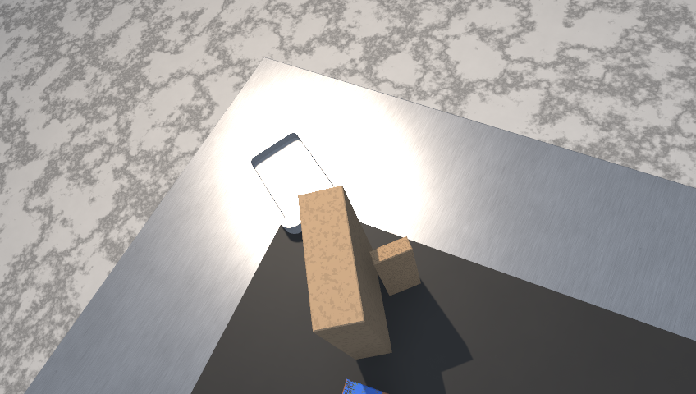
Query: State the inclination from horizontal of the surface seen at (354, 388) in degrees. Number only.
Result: 0
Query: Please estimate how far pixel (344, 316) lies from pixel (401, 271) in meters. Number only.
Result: 0.111
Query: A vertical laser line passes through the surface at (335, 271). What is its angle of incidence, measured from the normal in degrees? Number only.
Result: 0
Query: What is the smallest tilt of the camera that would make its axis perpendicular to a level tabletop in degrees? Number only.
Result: 29
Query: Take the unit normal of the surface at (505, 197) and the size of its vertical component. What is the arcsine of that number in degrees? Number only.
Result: 90
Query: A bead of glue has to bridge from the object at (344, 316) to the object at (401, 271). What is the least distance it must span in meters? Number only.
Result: 0.006
